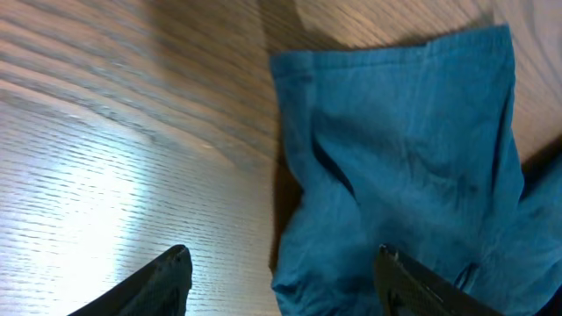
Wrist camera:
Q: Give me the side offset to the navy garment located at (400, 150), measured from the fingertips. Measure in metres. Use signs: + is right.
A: 0.113
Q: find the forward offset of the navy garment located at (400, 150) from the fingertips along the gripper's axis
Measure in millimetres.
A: 179
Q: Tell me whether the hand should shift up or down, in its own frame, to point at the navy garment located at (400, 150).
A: down
